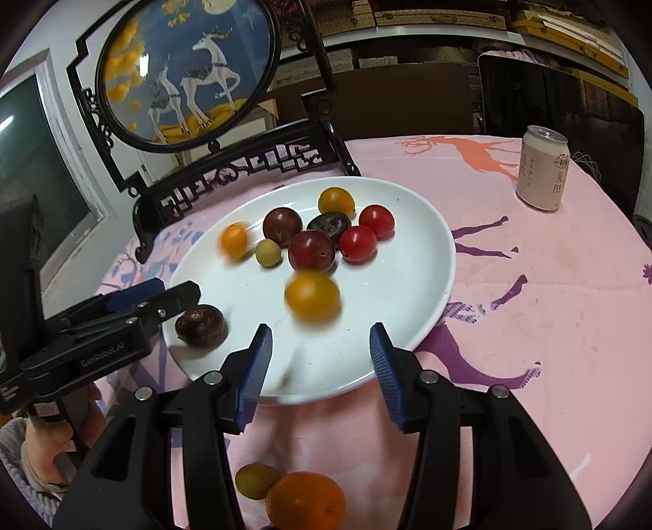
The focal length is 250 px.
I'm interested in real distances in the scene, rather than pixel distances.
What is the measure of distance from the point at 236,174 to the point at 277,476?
39.5 cm

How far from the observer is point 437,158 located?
0.334 m

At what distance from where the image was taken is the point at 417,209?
0.214m

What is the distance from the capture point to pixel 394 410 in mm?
74

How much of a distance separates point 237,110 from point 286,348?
1.093 feet

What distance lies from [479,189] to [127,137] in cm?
51.9

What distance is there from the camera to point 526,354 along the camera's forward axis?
11.8 cm

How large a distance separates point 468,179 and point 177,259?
0.406 metres

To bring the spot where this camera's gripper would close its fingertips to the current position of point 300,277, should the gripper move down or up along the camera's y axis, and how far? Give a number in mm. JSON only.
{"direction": "up", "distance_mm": 30}

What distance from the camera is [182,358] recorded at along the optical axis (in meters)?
0.149

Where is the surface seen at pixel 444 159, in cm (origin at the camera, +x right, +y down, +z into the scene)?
(18.6, -16.4, 32.7)

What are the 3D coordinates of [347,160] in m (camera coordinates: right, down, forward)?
(0.035, -0.150, 0.331)

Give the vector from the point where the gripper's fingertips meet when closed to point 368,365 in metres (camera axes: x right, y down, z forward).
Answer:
(0.023, 0.016, -0.004)

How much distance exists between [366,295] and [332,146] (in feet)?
0.802

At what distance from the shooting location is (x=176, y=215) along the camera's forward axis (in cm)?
40.0

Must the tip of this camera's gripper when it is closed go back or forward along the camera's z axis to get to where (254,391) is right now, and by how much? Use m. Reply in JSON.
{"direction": "back", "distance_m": 0.045}

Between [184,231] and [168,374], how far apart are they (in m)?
0.249

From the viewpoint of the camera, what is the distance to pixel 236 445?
129 mm

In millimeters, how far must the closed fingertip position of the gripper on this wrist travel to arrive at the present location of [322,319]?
37

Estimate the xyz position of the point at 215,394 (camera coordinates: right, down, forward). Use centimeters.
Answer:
(-3.5, 4.1, 6.8)

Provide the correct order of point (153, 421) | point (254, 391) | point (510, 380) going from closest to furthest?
point (153, 421) < point (254, 391) < point (510, 380)

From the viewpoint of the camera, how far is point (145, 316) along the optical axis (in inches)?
4.54

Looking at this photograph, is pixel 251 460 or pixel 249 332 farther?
pixel 249 332

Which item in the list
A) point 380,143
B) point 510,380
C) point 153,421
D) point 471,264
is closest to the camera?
point 153,421

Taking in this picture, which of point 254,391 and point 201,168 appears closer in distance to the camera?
point 254,391

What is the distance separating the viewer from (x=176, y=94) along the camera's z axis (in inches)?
10.18

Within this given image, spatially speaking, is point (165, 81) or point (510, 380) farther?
point (165, 81)
